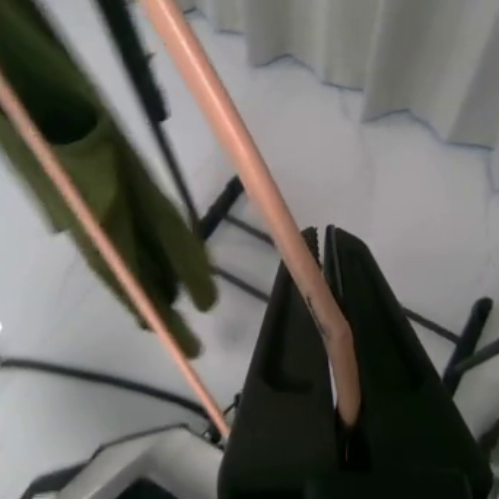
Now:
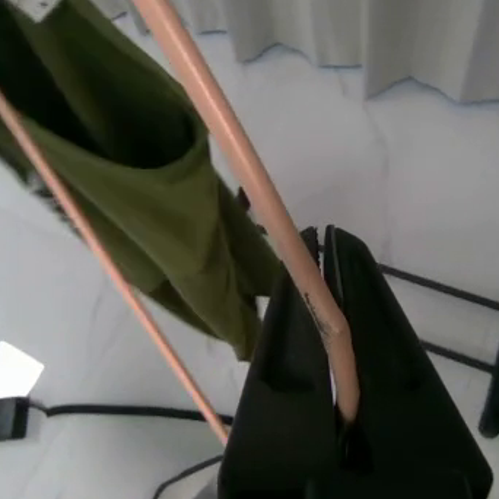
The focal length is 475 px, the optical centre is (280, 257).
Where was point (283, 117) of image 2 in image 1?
[282, 124]
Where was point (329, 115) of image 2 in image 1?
[325, 131]
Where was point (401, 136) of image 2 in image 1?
[389, 163]
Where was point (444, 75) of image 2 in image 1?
[437, 113]
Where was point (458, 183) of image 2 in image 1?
[433, 215]
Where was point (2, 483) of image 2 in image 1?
out of view
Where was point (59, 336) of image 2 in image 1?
[27, 292]
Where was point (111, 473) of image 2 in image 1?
[54, 432]
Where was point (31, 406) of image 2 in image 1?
out of view
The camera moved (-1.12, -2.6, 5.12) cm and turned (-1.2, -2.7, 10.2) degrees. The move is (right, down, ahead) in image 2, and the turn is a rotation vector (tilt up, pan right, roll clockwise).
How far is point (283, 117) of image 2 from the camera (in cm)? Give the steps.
Match in image 1: (282, 124)
Lens distortion: small
Corrected for the turn = (282, 124) rotated by (1.2, 2.7, -10.2) degrees = (280, 113)
Parallax in y = 113 - 117 = -4 px, too small to triangulate
Depth by eye ≈ 135.2 cm
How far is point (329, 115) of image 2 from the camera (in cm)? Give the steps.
Match in image 1: (325, 131)
Lens distortion: small
Corrected for the turn = (325, 131) rotated by (1.2, 2.7, -10.2) degrees = (324, 112)
Parallax in x = 324 - 329 = -5 px, too small to triangulate
Depth by eye ≈ 133.0 cm
